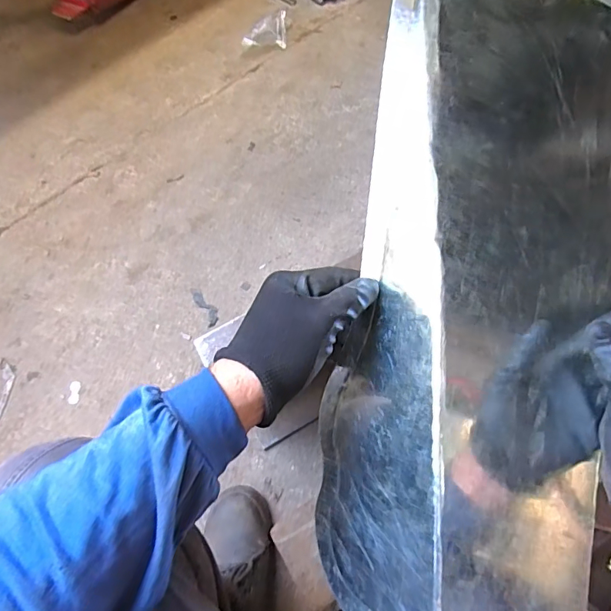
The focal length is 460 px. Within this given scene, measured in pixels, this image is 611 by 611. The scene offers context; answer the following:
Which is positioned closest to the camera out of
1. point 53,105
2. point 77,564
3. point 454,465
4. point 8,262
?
point 77,564

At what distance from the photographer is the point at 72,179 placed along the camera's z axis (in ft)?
4.012

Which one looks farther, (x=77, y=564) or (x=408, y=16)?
(x=408, y=16)

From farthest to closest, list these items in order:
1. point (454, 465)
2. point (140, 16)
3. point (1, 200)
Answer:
point (140, 16), point (1, 200), point (454, 465)

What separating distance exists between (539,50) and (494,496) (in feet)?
1.206

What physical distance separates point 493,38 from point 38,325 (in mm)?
1019

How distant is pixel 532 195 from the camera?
36.6 centimetres

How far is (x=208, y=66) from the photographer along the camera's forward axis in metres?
1.359

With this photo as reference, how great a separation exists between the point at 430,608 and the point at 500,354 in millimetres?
193

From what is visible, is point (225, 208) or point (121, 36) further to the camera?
point (121, 36)

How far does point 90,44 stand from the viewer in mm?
1470

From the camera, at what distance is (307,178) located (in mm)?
1121

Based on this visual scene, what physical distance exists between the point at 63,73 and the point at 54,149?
13.23 inches

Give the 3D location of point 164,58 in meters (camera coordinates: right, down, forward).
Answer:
(-0.425, -0.745, 1.403)

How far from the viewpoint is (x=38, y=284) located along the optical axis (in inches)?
42.08

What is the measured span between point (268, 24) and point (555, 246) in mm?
1243

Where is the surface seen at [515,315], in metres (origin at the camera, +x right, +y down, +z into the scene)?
(0.167, 0.008, 0.355)

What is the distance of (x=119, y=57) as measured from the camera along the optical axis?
1426 millimetres

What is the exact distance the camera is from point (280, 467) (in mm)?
812

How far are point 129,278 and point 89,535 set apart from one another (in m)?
0.835

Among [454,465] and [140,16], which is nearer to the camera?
[454,465]

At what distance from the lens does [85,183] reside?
1.214 metres

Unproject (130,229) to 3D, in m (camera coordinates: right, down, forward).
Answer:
(-0.417, -0.181, 1.114)
